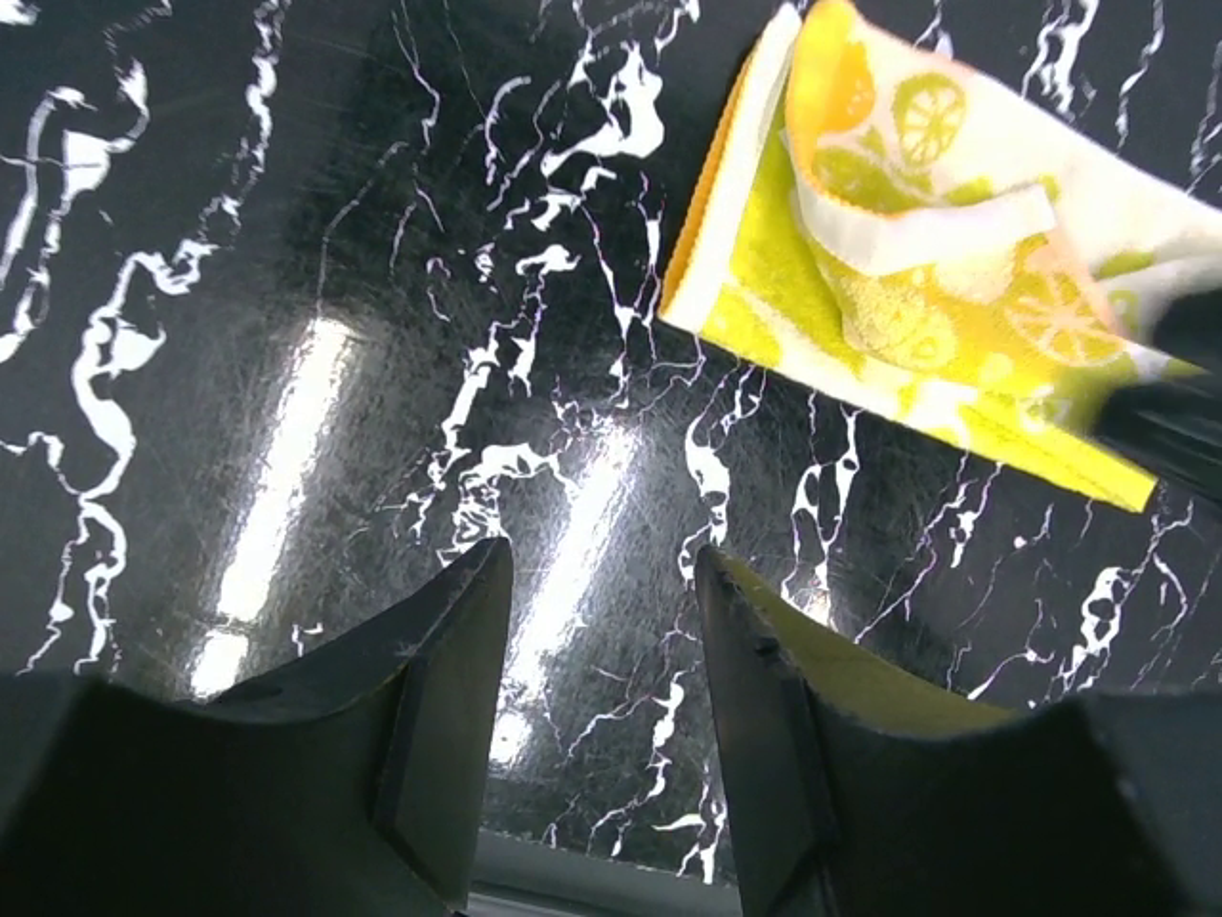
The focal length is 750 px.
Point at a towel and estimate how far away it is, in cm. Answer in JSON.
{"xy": [905, 239], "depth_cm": 25.7}
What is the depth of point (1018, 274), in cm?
29.9
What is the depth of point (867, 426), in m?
0.318
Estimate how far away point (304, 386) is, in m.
0.269
